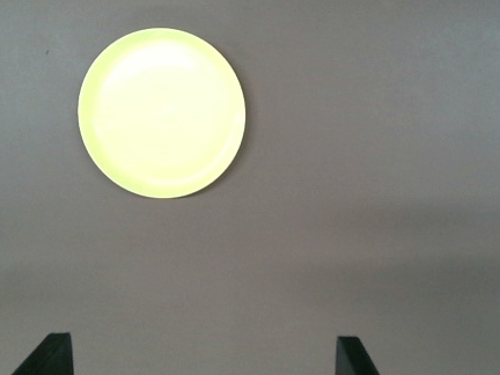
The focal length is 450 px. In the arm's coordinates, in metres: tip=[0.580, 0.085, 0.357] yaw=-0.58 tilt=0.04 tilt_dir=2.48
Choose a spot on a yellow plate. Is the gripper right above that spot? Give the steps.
Yellow plate: pixel (162, 110)
Spot straight below the gripper: (239, 201)
Error right in the image ~ -0.084 m
Error up in the image ~ 0.105 m
Image right, in the arm's axes = (cos(yaw), sin(yaw)) = (cos(-0.58), sin(-0.58)) = (0.836, -0.548)
Image up, in the arm's axes = (-sin(yaw), cos(yaw)) = (0.548, 0.836)
Move = error right * image right + error up * image up = -0.084 * (0.836, -0.548) + 0.105 * (0.548, 0.836) = (-0.013, 0.134) m
Goal = tip + move = (0.580, 0.085) + (-0.013, 0.134) = (0.567, 0.219) m
Distance to move = sqrt((-0.013)**2 + 0.134**2) = 0.135 m
Lined up (within 0.02 m)? 0.135 >= 0.02, so no
